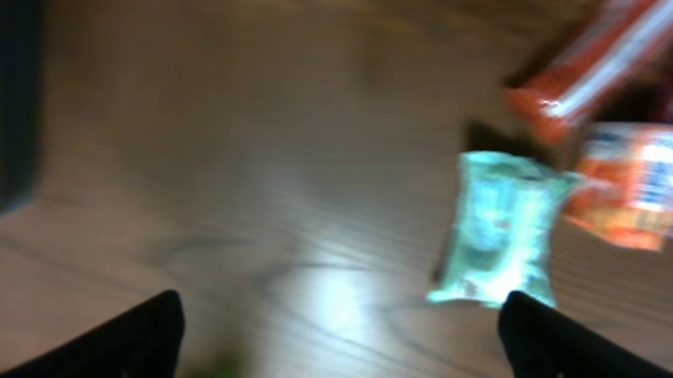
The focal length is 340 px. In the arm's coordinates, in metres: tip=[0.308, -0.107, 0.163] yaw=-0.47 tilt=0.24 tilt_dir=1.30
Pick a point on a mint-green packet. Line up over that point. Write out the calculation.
Mint-green packet: pixel (515, 192)
Going straight down, the gripper lands at: (349, 184)
Gap right in the picture ~ 0.106 m
Gap up in the picture ~ 0.007 m, ignoring height (the point only appears below the landing spot because of the viewpoint)
Picture right, in the arm's axes = (cos(yaw), sin(yaw)) = (cos(-0.47), sin(-0.47)) = (0.892, -0.453)
Picture up, in the arm's axes = (-sin(yaw), cos(yaw)) = (0.453, 0.892)
Move = gap right * picture right + gap up * picture up = 0.106 * (0.892, -0.453) + 0.007 * (0.453, 0.892) = (0.098, -0.042) m
New position = tip + move = (0.308, -0.107) + (0.098, -0.042) = (0.406, -0.149) m
Distance to move = sqrt(0.098**2 + (-0.042)**2) = 0.107 m
Lined up before the move (within 0.02 m)? 0.107 >= 0.02, so no
